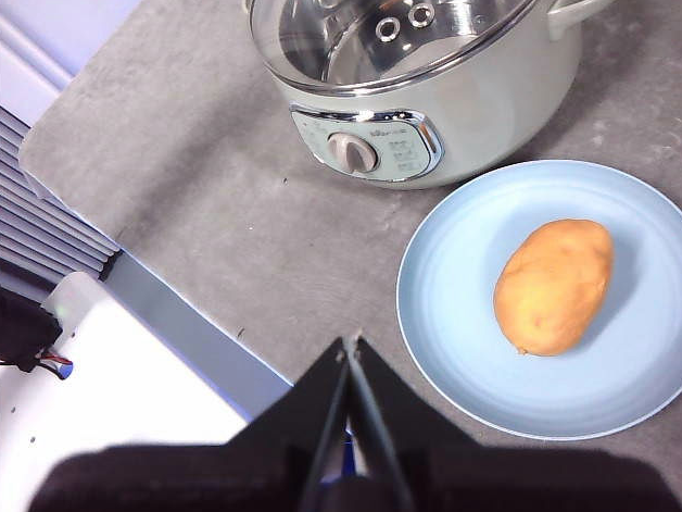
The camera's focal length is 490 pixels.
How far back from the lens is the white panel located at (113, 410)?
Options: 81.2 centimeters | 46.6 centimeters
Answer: 46.6 centimeters
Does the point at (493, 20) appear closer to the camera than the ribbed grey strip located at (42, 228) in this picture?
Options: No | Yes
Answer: Yes
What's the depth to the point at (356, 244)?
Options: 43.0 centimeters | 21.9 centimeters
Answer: 43.0 centimeters
